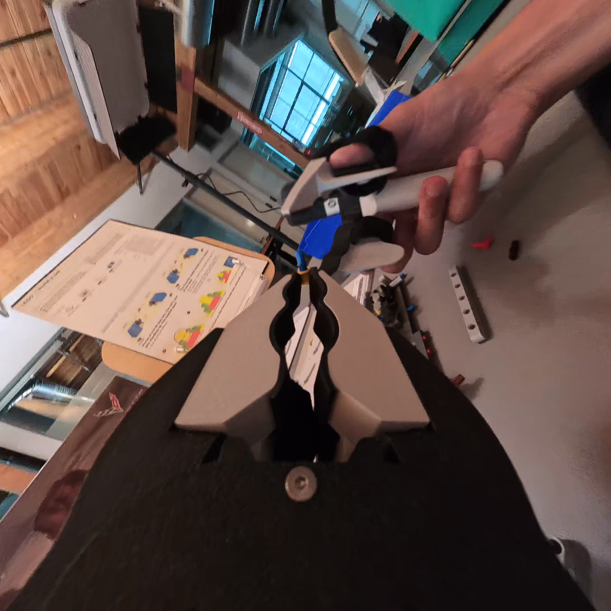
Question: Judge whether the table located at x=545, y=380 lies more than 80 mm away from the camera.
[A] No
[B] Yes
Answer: B

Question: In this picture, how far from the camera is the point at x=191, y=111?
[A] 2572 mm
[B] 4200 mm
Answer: B

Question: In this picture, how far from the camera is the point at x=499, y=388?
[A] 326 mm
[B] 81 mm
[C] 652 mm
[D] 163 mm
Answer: D

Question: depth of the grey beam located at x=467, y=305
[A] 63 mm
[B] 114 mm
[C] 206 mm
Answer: C

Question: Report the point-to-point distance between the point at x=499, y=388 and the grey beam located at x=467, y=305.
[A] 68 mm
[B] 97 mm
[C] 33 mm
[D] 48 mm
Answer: A

